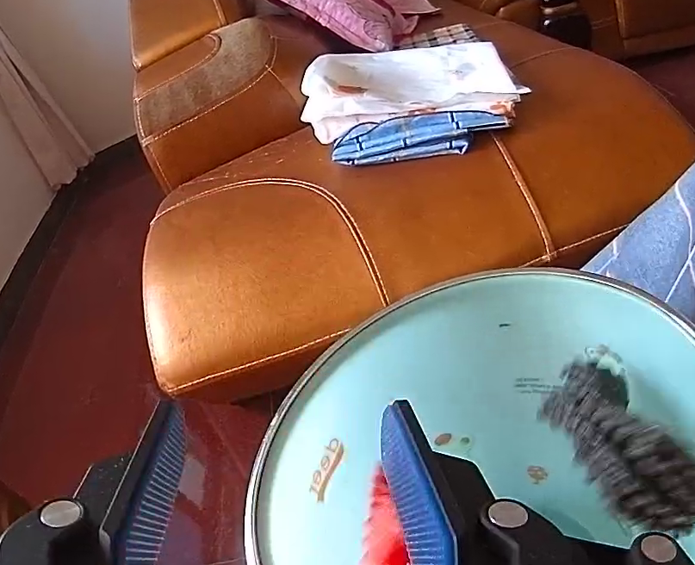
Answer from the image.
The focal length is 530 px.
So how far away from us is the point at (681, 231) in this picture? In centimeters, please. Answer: 29.2cm
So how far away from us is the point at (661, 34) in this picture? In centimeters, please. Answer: 156.3cm
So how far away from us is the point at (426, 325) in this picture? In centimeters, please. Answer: 28.4cm
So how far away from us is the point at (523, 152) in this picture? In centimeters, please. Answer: 76.9cm
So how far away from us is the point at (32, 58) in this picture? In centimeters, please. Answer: 203.0cm
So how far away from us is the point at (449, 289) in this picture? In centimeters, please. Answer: 27.7cm
